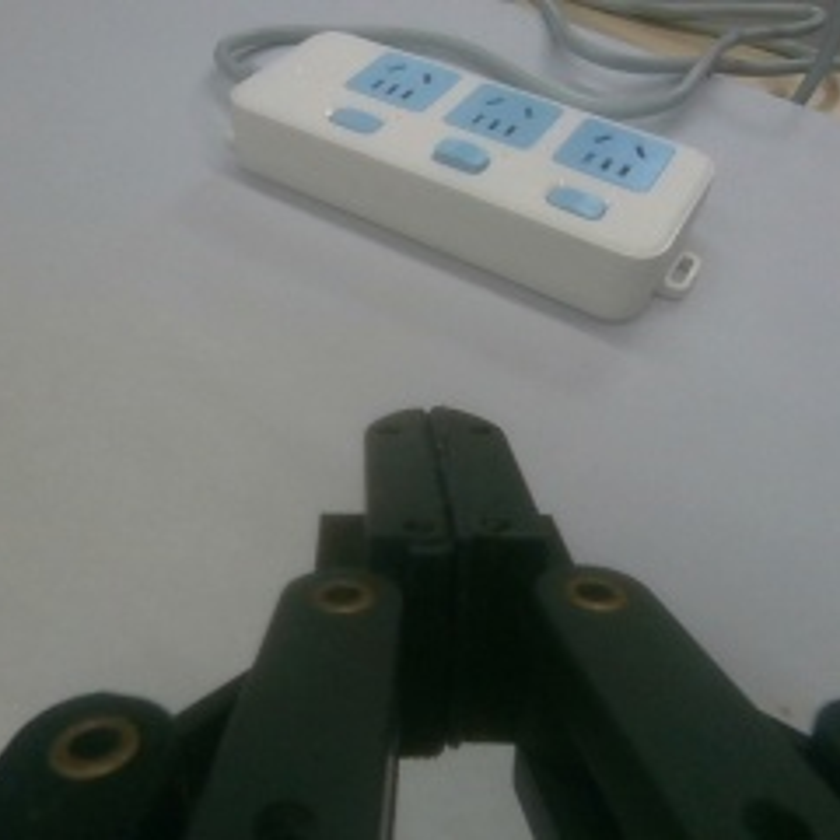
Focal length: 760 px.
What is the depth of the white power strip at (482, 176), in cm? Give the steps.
Real span ≈ 16.4 cm
Endpoints: (236, 92), (680, 244)
Span in pixels = √((680 - 236)² + (244 - 92)²) = 469 px
Distance from the camera = focal length × real span / span in pixels = 760 × 16.4 / 469 = 26.6 cm
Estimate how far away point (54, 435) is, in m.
0.215
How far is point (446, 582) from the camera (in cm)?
7.8
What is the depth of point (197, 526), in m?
0.199
